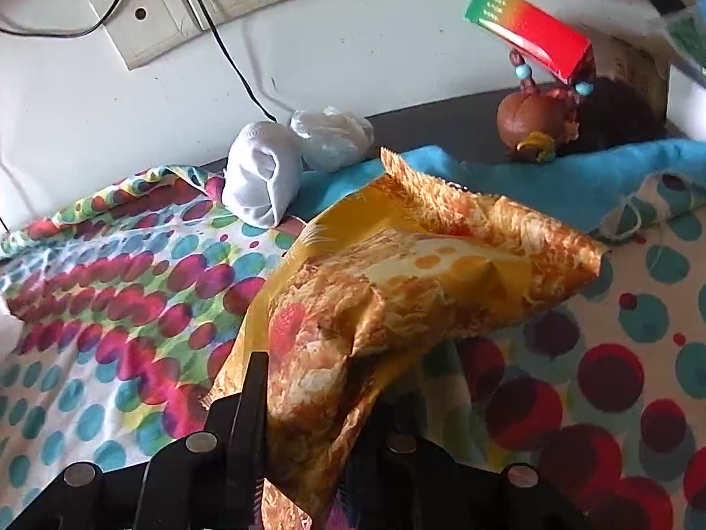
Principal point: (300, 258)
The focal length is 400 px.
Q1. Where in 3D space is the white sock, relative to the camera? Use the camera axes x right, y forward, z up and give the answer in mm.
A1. [-21, 224, 58]

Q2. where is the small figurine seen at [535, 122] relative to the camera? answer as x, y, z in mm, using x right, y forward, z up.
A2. [129, 183, 78]

